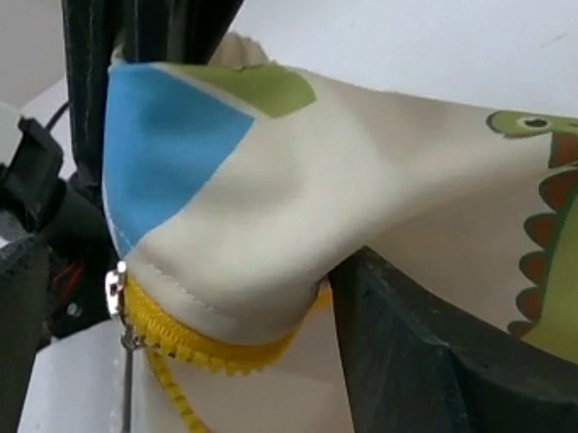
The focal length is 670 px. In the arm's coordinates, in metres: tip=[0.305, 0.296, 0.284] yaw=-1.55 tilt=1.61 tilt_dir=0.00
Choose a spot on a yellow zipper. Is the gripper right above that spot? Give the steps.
Yellow zipper: at (152, 330)
Spot straight below the gripper: (187, 248)
Offset right in the image ≈ -0.003 m
Offset up in the image ≈ -0.022 m
Image right, in the arm's axes = (cos(yaw), sin(yaw)) = (cos(-1.55), sin(-1.55)) = (0.021, -1.000)
Image up, in the arm's axes = (-sin(yaw), cos(yaw)) = (1.000, 0.021)
Move = offset right × image right + offset up × image up = -0.003 × (0.021, -1.000) + (-0.022) × (1.000, 0.021) = (-0.022, 0.003) m
Goal = tip + move = (0.305, 0.296) + (-0.022, 0.003) = (0.283, 0.299) m
Length of the move = √((-0.022)² + 0.003²) = 0.022 m
Lined up (within 0.02 m)? 0.022 ≥ 0.02, so no
